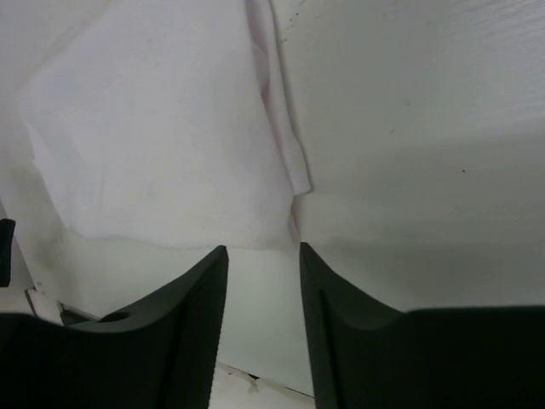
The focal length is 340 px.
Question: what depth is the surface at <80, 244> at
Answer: Around 41.7 centimeters

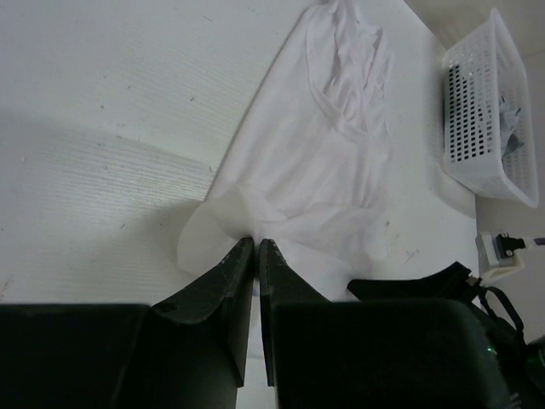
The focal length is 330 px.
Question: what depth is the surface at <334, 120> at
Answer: Around 42.9 centimeters

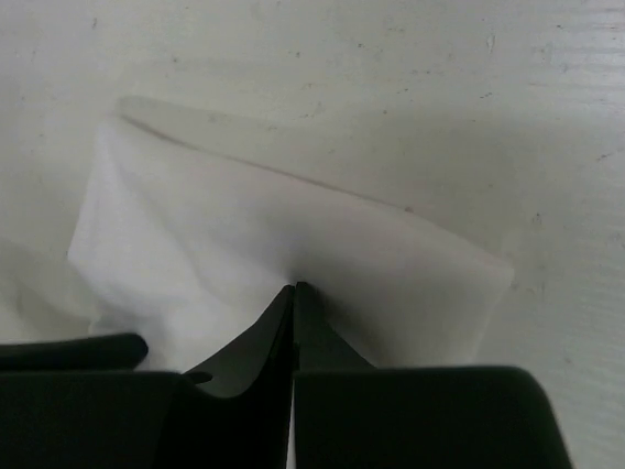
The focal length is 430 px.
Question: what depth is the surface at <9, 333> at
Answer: Around 31.4 centimeters

